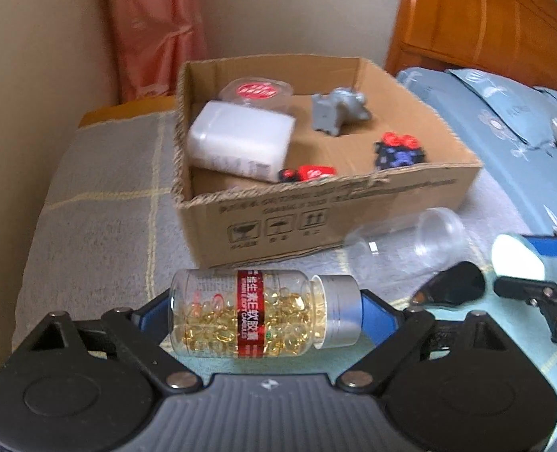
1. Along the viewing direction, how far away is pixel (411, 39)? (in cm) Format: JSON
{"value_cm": 78.5}
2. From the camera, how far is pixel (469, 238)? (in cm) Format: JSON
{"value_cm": 26.2}
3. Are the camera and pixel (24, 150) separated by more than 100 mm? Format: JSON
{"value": true}
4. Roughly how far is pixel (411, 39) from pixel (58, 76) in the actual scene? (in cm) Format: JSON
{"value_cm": 100.2}
